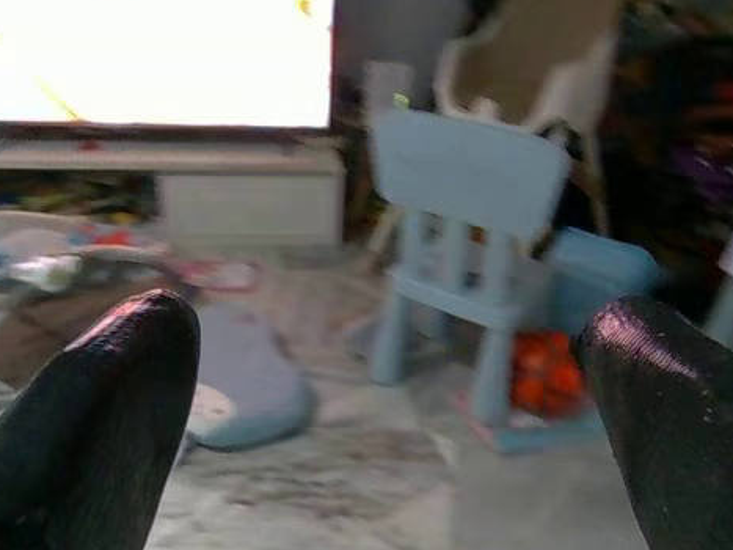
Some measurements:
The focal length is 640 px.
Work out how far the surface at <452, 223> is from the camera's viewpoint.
It's roughly 121.1 centimetres from the lens.
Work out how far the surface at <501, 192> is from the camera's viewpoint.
It's roughly 111.9 centimetres from the lens.
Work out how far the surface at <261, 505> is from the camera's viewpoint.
It's roughly 111.2 centimetres from the lens.
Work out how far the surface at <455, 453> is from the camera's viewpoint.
It's roughly 126.4 centimetres from the lens.
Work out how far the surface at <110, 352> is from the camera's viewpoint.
It's roughly 7.8 centimetres from the lens.
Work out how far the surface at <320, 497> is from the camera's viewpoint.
It's roughly 114.0 centimetres from the lens.
